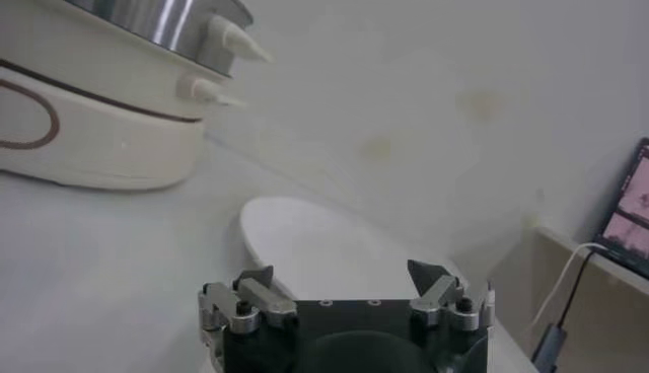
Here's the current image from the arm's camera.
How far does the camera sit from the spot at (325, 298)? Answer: Seen from the camera, the spot at (325, 298) lies at a depth of 32.2 cm.
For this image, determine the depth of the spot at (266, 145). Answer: The distance between the lens and the spot at (266, 145) is 71.0 cm.
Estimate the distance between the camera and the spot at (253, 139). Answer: The photo places the spot at (253, 139) at a depth of 70.8 cm.
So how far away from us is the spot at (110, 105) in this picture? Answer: The photo places the spot at (110, 105) at a depth of 28.7 cm.
